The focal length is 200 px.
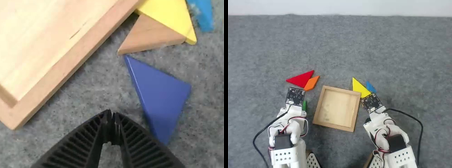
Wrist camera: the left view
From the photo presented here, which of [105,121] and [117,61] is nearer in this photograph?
[105,121]

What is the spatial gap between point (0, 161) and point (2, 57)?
6.4 centimetres

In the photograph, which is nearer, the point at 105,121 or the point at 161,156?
the point at 161,156

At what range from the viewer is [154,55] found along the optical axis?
5.50 inches

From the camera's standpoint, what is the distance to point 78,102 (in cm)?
13.6

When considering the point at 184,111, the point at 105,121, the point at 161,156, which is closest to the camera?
the point at 161,156

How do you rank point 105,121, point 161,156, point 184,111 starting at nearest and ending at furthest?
point 161,156, point 105,121, point 184,111

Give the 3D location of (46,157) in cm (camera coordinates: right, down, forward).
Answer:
(-2.7, 3.1, 8.8)

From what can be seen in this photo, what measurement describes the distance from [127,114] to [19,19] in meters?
0.092

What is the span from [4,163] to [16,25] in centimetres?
8.6

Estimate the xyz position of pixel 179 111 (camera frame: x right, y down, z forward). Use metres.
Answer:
(0.043, 0.018, 0.129)

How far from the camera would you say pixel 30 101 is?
0.123 metres

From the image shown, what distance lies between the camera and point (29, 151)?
0.132 metres

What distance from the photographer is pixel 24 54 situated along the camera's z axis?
13.1cm

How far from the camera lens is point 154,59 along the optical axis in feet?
0.457

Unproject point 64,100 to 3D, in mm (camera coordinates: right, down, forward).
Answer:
(-31, 10, 135)

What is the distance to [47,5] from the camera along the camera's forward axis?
137 mm

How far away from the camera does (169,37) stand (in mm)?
133

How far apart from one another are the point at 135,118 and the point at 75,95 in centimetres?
4.2

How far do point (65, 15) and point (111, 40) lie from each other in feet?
0.111

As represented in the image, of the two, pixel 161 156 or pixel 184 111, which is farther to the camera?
pixel 184 111

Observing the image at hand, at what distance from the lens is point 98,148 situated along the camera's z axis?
0.110 meters

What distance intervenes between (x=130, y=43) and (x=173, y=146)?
7.5 cm
